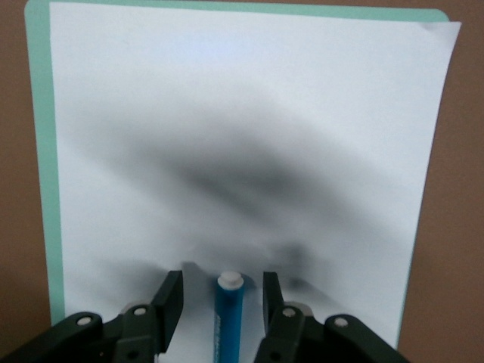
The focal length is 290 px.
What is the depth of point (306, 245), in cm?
17.2
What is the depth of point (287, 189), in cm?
16.7
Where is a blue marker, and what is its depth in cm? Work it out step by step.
Position in the image: (227, 321)
Edges: (216, 316), (241, 318)
Span in pixels = √((241 − 216)² + (318 − 316)²) = 25 px
True span ≈ 1.5 cm
Depth = focal length × true span ÷ span in pixels = 290 × 1.5 ÷ 25 = 17.4 cm
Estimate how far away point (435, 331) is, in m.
0.180
